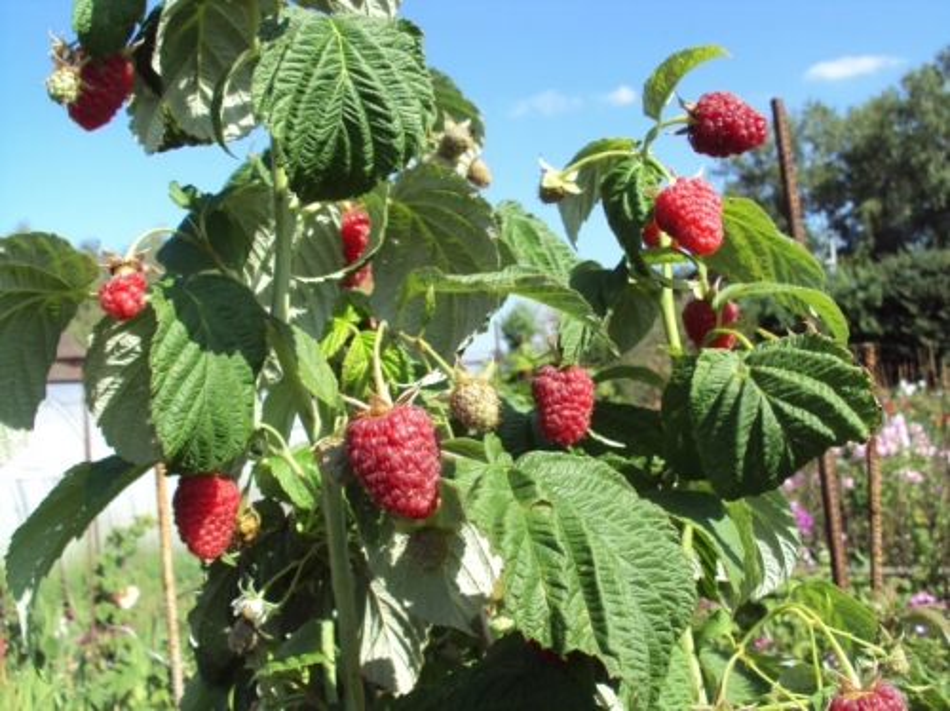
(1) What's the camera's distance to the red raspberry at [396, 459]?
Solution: Roughly 38.3 cm.
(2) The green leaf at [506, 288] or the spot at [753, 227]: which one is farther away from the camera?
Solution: The spot at [753, 227].
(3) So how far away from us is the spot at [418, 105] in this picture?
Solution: Roughly 40.5 cm.
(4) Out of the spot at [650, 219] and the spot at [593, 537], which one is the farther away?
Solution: The spot at [650, 219].
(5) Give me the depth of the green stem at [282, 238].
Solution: Roughly 45.7 cm.
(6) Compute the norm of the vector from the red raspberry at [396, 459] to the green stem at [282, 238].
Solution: Roughly 10.0 cm.
